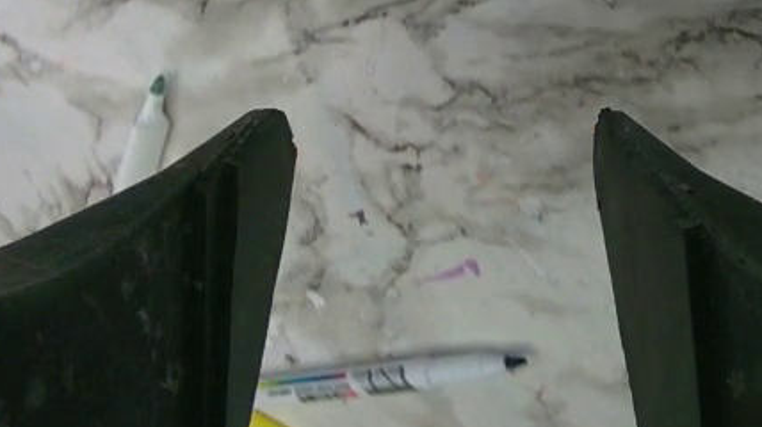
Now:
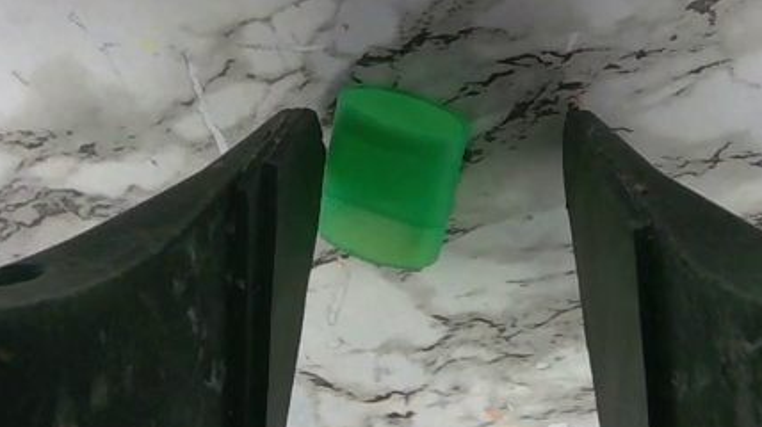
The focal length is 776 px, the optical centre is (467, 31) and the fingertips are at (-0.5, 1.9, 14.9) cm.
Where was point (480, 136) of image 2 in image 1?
out of view
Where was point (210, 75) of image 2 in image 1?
out of view
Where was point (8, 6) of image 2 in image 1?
out of view
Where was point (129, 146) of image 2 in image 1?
out of view
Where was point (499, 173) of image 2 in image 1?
out of view
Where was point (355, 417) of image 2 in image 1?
[378, 163]
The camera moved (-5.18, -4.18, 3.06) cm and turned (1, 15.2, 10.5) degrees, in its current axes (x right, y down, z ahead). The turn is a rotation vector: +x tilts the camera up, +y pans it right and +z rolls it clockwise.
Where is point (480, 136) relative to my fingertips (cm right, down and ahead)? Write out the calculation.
Match in image 1: out of view, so can't triangulate
Depth: about 15.5 cm
Right of the camera = (x - centre x) * depth / focal length = (480 - 467) * 15.5 / 776 = 0.3 cm
Down from the camera = (y - centre y) * depth / focal length = (136 - 31) * 15.5 / 776 = 2.1 cm
Offset = (right, down, depth) - fingertips = (0.3, 2.1, 15.5) - (-0.5, 1.9, 14.9) = (0.8, 0.2, 0.6) cm
Between the fingers? yes
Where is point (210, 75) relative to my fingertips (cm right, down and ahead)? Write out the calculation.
Match in image 1: out of view, so can't triangulate
Depth: about 15.9 cm
Right of the camera = (x - centre x) * depth / focal length = (210 - 467) * 15.9 / 776 = -5.3 cm
Down from the camera = (y - centre y) * depth / focal length = (75 - 31) * 15.9 / 776 = 0.9 cm
Offset = (right, down, depth) - fingertips = (-5.3, 0.9, 15.9) - (-0.5, 1.9, 14.9) = (-4.8, -1.0, 1.0) cm
Between the fingers? maybe
